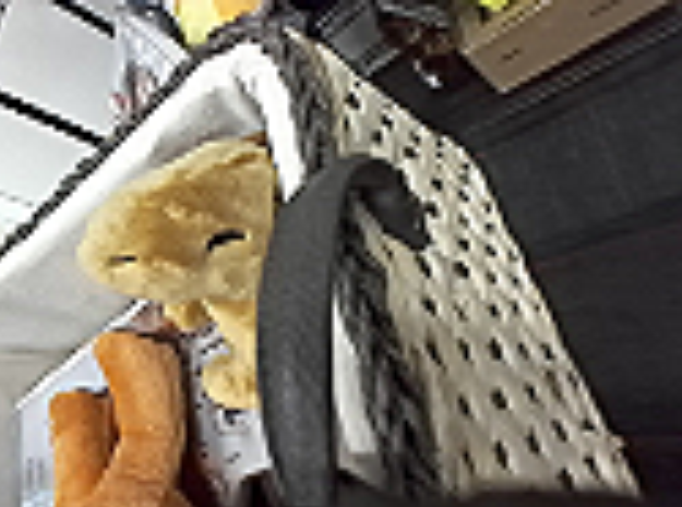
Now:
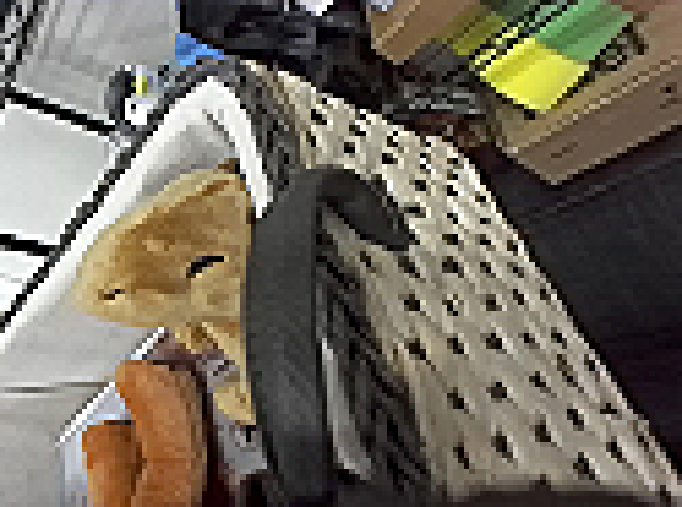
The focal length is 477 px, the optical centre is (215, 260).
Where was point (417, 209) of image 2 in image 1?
[433, 209]
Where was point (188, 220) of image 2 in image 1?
[213, 191]
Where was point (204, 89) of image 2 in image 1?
[238, 52]
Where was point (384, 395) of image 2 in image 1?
moved
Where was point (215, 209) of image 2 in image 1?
[242, 183]
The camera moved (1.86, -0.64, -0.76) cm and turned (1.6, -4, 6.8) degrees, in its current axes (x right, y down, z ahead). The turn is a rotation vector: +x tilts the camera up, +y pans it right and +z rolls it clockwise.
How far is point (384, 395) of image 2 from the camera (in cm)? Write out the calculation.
Same point in image 1: it moved, so can't triangulate
Depth ≈ 12.4 cm
